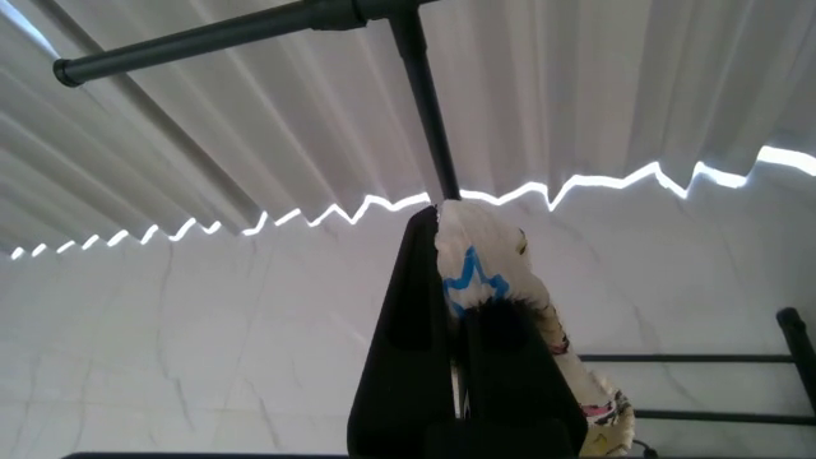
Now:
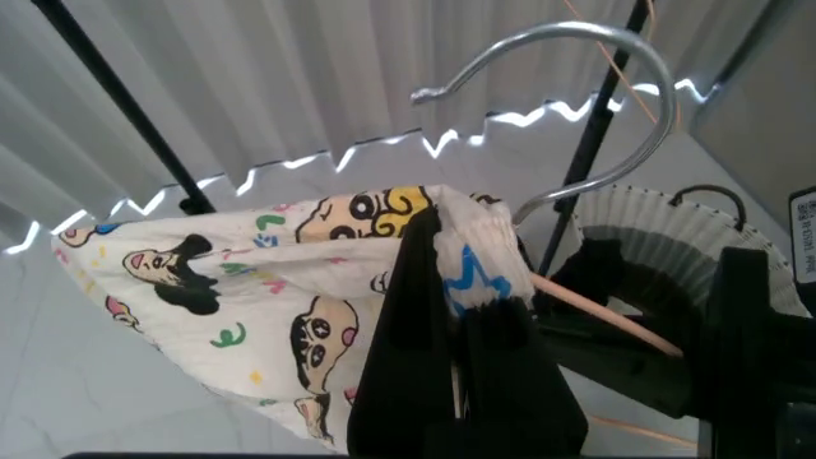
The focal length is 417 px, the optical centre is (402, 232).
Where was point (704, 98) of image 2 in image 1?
out of view
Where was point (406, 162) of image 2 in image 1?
[632, 192]
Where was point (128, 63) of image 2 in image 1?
[371, 77]
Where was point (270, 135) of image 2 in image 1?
[486, 151]
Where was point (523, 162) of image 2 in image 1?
[806, 209]
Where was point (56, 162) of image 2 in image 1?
[292, 163]
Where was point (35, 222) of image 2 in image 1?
[265, 213]
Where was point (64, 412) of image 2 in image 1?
[275, 390]
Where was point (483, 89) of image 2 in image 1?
[768, 113]
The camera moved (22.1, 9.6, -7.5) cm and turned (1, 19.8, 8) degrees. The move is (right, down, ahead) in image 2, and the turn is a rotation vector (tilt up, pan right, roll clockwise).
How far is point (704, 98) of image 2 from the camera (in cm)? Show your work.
Match in image 1: out of view, so can't triangulate
Depth by eye ≈ 164.5 cm
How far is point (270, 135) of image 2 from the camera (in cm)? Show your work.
Match in image 1: (486, 151)
Lens distortion: small
Corrected for the turn = (486, 151) rotated by (-1, -19.8, -8) degrees = (329, 158)
Shift in x = 329 − 270 = 59 px
Pixels from centre = 329 − 402 = -73 px
Depth = (focal length × move right − pixels from centre × move ahead) ÷ shift = (417 × 22.1 − (-73) × (-7.5)) ÷ 59 = (9215.7 − 547.5) ÷ 59 = 8668.2 ÷ 59 = 146.9 cm
